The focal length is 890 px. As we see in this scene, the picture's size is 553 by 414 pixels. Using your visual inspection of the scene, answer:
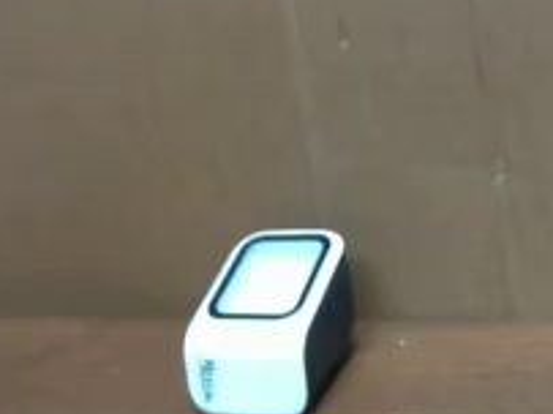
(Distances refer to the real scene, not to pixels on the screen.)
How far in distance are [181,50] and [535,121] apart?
0.919 ft

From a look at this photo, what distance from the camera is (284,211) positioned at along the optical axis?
28.30 inches

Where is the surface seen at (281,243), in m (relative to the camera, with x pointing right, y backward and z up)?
(0.007, -0.661, -0.027)

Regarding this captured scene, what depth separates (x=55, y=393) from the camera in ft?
2.33

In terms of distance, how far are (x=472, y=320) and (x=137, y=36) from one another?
341mm

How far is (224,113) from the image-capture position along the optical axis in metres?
0.71

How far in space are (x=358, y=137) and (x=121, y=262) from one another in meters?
0.27

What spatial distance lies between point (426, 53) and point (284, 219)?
0.19 meters

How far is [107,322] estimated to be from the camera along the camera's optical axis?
81.9 centimetres

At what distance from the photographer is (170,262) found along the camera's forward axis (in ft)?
2.61

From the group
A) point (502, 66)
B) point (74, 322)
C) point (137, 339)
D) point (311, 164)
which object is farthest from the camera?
point (74, 322)

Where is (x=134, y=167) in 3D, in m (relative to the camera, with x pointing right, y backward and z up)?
(-0.112, -0.773, 0.033)

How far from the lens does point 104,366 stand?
2.421 ft

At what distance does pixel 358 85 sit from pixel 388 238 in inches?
4.78

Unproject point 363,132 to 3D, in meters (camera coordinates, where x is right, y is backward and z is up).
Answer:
(0.067, -0.660, 0.056)

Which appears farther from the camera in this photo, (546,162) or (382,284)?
(382,284)

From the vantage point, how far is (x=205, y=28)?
0.69m

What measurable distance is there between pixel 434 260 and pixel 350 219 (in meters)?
0.07

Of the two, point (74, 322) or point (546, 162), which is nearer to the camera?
point (546, 162)

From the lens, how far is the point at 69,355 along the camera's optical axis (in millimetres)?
776

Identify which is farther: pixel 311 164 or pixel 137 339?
pixel 137 339

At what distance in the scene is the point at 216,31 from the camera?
0.69 metres

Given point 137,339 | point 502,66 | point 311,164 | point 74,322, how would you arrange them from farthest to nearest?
point 74,322
point 137,339
point 311,164
point 502,66
